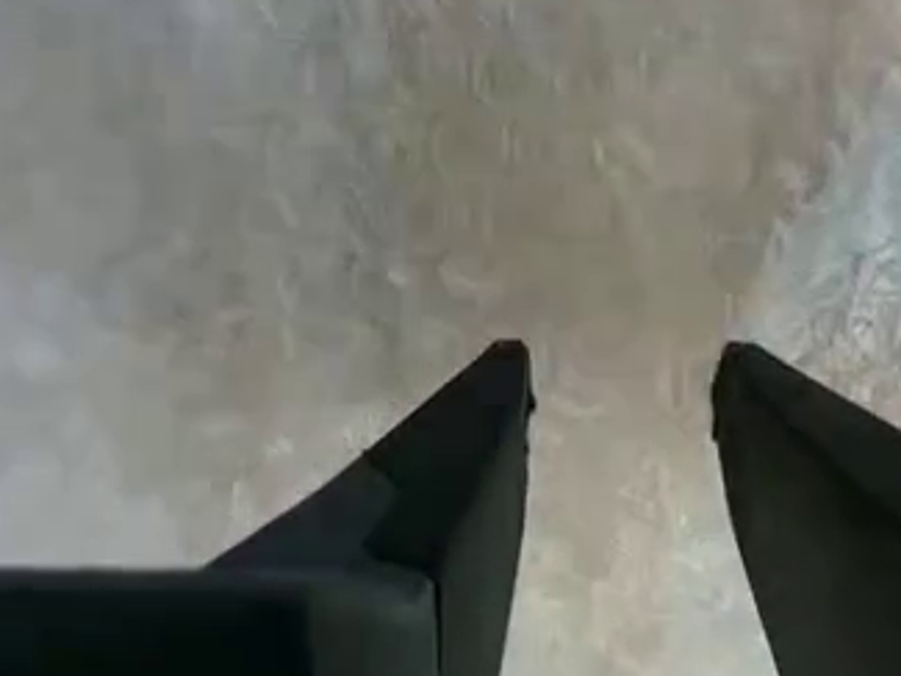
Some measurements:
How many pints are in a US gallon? There are 8 US pints in a US gallon.
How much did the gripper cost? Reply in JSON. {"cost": null, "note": "can't tell from the photo"}
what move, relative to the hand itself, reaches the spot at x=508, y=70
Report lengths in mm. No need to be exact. Move the gripper 18mm to the left, 36mm up and 16mm forward.
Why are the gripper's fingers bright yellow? They're not yellow; they're black.
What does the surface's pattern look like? It has a mottled, blotchy pattern of beige and grey with small pale flecks.
